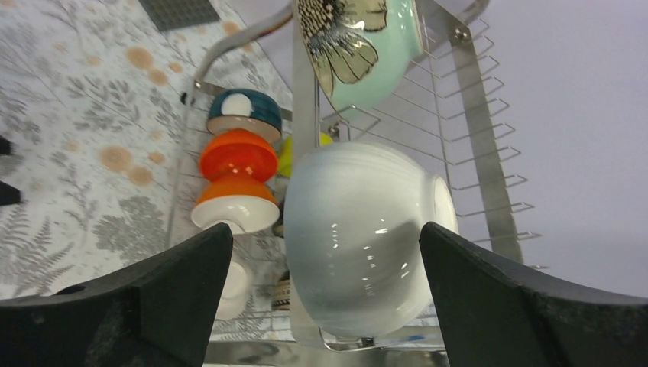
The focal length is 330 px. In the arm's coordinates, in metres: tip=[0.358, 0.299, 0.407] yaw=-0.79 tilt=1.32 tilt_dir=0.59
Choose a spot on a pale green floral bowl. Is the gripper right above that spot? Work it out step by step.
Pale green floral bowl: pixel (359, 46)
Where the gripper would land: (319, 230)
Offset right in the image ≈ 0.021 m
Offset up in the image ≈ 0.113 m
Image right, in the arm's axes = (cos(yaw), sin(yaw)) = (cos(-0.79), sin(-0.79)) = (0.704, -0.710)
Image up, in the arm's axes = (-sin(yaw), cos(yaw)) = (0.710, 0.704)
Move = offset right · image right + offset up · image up = 0.021 · (0.704, -0.710) + 0.113 · (0.710, 0.704) = (0.095, 0.065) m
Goal = tip + move = (0.358, 0.299) + (0.095, 0.065) = (0.453, 0.364) m
Length of the move = √(0.095² + 0.065²) = 0.115 m
Lined up (within 0.02 m)? 0.115 ≥ 0.02, so no
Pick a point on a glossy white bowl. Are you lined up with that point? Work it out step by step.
Glossy white bowl: pixel (367, 222)
Where the gripper would land: (319, 230)
Offset right in the image ≈ 0.018 m
Offset up in the image ≈ 0.004 m
Image right, in the arm's axes = (cos(yaw), sin(yaw)) = (cos(-0.79), sin(-0.79)) = (0.704, -0.710)
Image up, in the arm's axes = (-sin(yaw), cos(yaw)) = (0.710, 0.704)
Move = offset right · image right + offset up · image up = 0.018 · (0.704, -0.710) + 0.004 · (0.710, 0.704) = (0.016, -0.010) m
Goal = tip + move = (0.358, 0.299) + (0.016, -0.010) = (0.374, 0.289) m
Length of the move = √(0.016² + (-0.010)²) = 0.019 m
Lined up (within 0.02 m)? 0.019 < 0.02, so yes
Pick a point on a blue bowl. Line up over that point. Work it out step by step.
Blue bowl: pixel (238, 107)
Where the gripper would land: (319, 230)
Offset right in the image ≈ 0.039 m, ignoring height (the point only appears left of the landing spot because of the viewpoint)
Offset up in the image ≈ 0.236 m
Image right, in the arm's axes = (cos(yaw), sin(yaw)) = (cos(-0.79), sin(-0.79)) = (0.704, -0.710)
Image up, in the arm's axes = (-sin(yaw), cos(yaw)) = (0.710, 0.704)
Move = offset right · image right + offset up · image up = 0.039 · (0.704, -0.710) + 0.236 · (0.710, 0.704) = (0.195, 0.138) m
Goal = tip + move = (0.358, 0.299) + (0.195, 0.138) = (0.553, 0.437) m
Length of the move = √(0.195² + 0.138²) = 0.239 m
Lined up before the move (within 0.02 m)? 0.239 ≥ 0.02, so no
